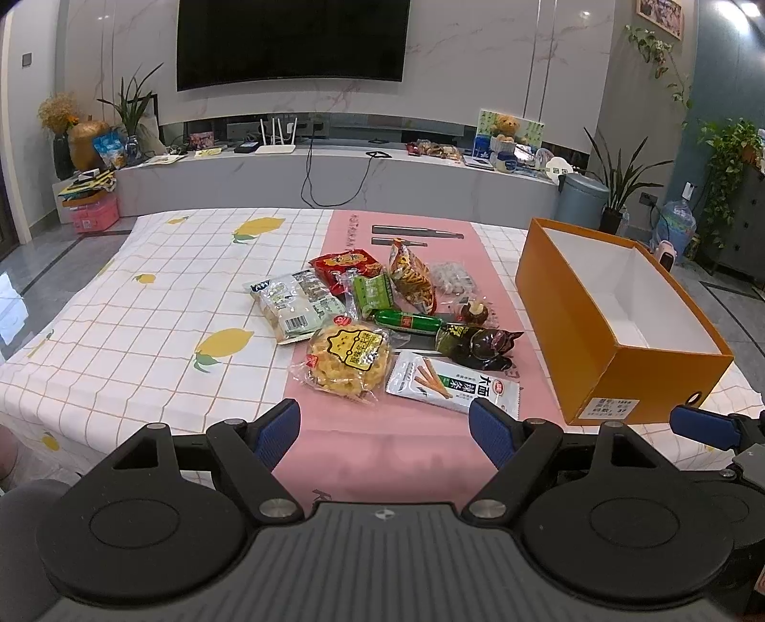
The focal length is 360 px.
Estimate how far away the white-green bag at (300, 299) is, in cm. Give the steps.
Physical span ≈ 8.7 cm
Endpoints: (266, 319), (326, 286)
Span in pixels = √((326 − 266)² + (319 − 286)²) = 68 px
Distance from the camera = focal length × physical span ÷ span in pixels = 360 × 8.7 ÷ 68 = 46.1 cm
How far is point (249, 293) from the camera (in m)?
0.442
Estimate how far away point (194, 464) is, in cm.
8.4
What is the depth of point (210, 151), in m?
1.594
